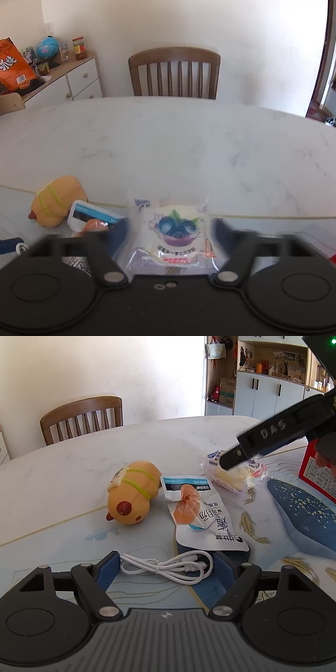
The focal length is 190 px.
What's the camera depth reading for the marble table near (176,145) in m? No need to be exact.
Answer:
0.31
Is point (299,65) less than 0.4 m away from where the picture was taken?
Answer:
No
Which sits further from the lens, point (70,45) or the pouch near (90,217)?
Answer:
point (70,45)
